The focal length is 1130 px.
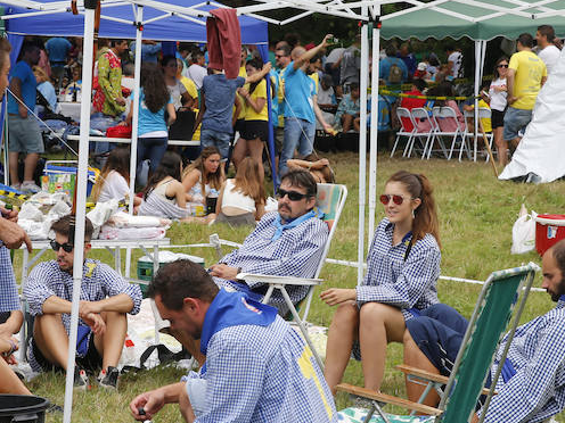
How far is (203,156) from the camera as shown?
1192 cm

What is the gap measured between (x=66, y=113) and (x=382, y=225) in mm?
10403

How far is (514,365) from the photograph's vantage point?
5334mm

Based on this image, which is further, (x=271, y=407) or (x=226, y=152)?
(x=226, y=152)

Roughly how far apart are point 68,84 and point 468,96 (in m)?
6.65

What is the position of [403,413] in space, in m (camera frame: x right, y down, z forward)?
(0.60, 1.00, 5.62)

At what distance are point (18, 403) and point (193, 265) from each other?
88 centimetres

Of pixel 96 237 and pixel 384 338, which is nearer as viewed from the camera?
pixel 384 338

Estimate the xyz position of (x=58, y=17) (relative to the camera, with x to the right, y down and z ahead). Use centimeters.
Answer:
(-269, -234, 1336)

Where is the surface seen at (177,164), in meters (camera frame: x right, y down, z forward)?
(-1.06, -0.48, 11.31)

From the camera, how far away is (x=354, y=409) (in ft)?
16.1

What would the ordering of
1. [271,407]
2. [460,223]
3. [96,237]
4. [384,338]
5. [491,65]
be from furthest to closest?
[491,65] > [460,223] > [96,237] > [384,338] > [271,407]

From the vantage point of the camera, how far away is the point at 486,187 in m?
14.0

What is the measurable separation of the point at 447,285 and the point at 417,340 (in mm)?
3492

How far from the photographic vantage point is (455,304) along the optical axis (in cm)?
825

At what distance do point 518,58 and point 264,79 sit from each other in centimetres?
406

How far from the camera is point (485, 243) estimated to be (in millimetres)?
10800

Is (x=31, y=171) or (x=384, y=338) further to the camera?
(x=31, y=171)

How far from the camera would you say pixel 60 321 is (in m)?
6.21

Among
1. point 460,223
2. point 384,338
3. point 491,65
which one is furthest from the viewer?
point 491,65

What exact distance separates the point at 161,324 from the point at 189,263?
3.72m

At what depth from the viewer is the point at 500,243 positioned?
10769mm

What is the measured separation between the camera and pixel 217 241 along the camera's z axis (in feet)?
23.9
